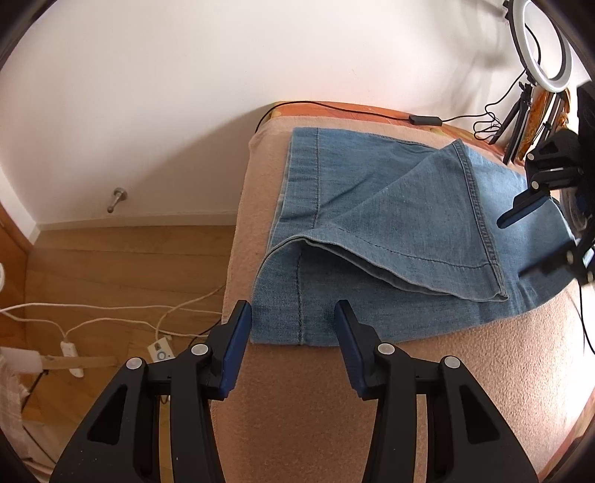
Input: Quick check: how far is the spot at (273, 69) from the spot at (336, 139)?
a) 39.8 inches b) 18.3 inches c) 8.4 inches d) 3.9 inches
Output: c) 8.4 inches
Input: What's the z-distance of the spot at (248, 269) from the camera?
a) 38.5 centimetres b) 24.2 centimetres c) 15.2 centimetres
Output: c) 15.2 centimetres
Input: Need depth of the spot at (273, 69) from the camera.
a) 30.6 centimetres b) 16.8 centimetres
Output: a) 30.6 centimetres
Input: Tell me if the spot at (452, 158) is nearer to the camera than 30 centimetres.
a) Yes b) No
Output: a) Yes
